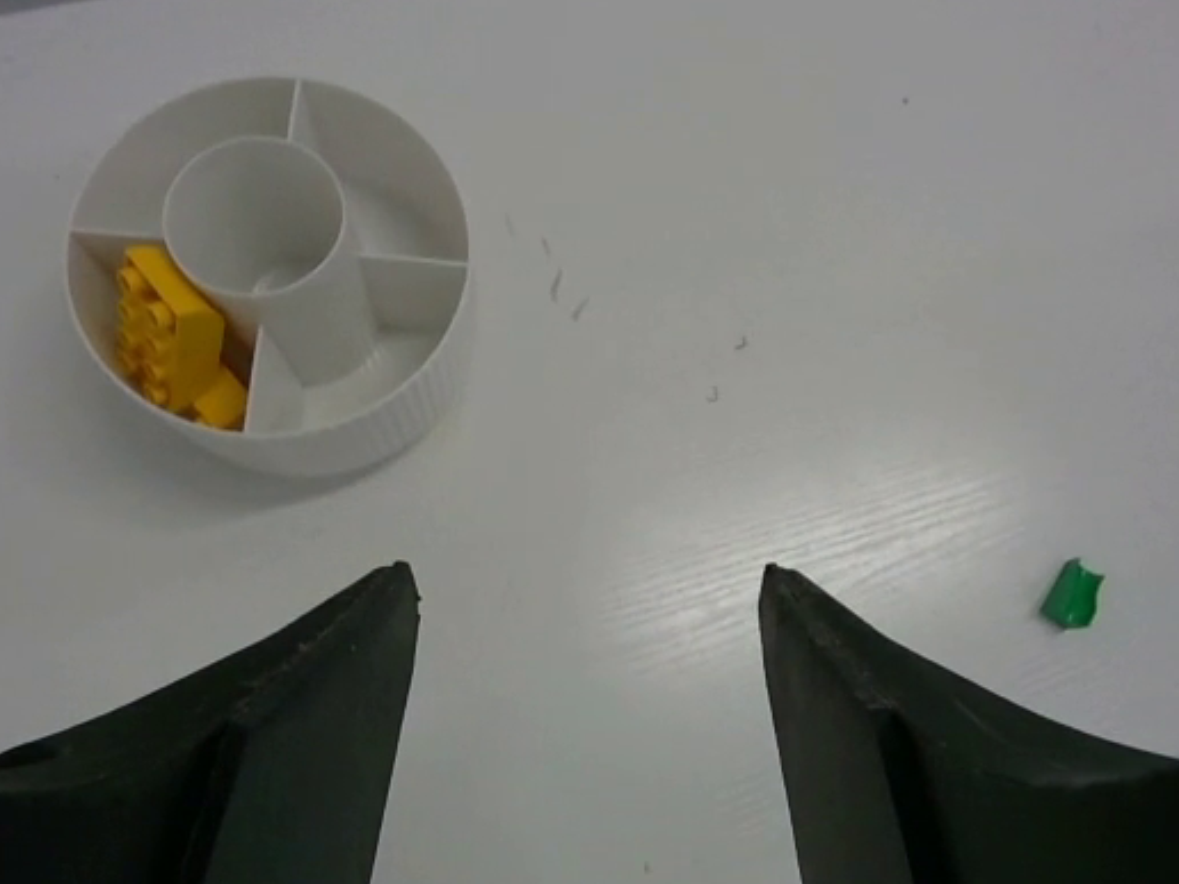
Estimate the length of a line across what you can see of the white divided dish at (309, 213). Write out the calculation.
True size: about 14.7 cm
Edges: (67, 276), (469, 276)
Apparent size = 469 - 67 = 402 px
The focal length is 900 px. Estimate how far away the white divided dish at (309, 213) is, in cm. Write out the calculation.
Depth = focal length * true size / apparent size = 900 * 14.7 / 402 = 32.9 cm
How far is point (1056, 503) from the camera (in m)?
0.45
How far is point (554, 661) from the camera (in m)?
0.40
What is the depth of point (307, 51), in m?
0.46
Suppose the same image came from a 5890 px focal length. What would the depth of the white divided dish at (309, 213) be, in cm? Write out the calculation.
Depth = focal length * true size / apparent size = 5890 * 14.7 / 402 = 215.4 cm
